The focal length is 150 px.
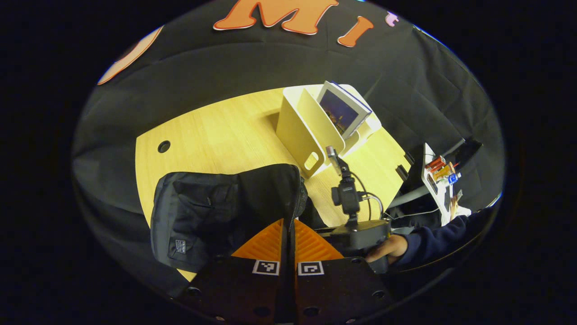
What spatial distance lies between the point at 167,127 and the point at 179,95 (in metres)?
0.17

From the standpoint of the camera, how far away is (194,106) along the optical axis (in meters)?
0.48

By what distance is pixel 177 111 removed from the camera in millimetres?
434

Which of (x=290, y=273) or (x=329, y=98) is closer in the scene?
(x=290, y=273)

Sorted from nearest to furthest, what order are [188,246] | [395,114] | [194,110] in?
1. [188,246]
2. [194,110]
3. [395,114]

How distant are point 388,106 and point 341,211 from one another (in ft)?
3.42

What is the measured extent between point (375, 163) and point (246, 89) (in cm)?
71.0

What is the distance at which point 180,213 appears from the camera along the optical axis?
0.27 meters

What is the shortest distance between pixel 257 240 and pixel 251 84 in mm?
683

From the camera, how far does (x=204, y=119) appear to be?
1.617ft

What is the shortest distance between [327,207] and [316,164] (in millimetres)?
161

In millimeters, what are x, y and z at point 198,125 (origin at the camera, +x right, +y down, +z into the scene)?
(-354, -182, 473)

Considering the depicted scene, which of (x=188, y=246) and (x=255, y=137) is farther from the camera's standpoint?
(x=255, y=137)

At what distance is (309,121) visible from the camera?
454 mm

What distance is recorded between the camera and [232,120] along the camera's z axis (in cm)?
51.7

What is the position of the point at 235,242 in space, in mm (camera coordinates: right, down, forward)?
(-118, 199, 275)

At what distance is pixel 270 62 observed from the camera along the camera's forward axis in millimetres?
445

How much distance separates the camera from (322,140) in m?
0.44

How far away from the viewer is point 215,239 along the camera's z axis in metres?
0.27

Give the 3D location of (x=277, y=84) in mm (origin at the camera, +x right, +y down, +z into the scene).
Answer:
(-53, -476, 635)

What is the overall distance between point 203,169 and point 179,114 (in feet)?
1.10

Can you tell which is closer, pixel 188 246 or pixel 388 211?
pixel 188 246

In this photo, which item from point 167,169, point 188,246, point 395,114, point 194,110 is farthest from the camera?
point 395,114
